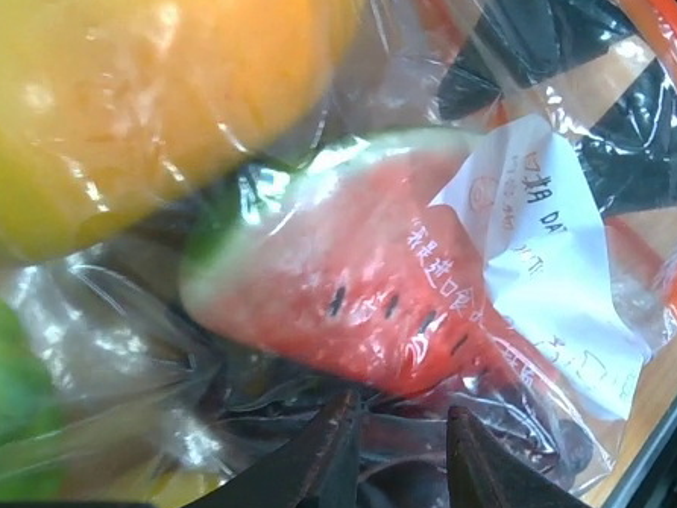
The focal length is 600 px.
**Fingertips: closer than 2 in to the watermelon slice at [349, 296]?
Options: No | Yes**
Yes

**How far would my fingertips travel in a straight line to get to the white label at [532, 260]? A rough figure will do.**
2 in

